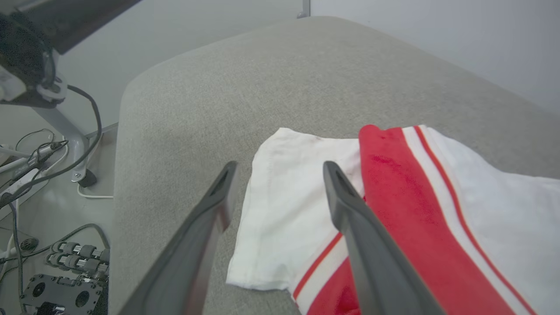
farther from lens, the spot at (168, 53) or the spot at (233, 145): the spot at (168, 53)
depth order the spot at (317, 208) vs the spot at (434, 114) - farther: the spot at (434, 114)
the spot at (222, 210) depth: 8.2 centimeters
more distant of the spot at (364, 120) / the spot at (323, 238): the spot at (364, 120)
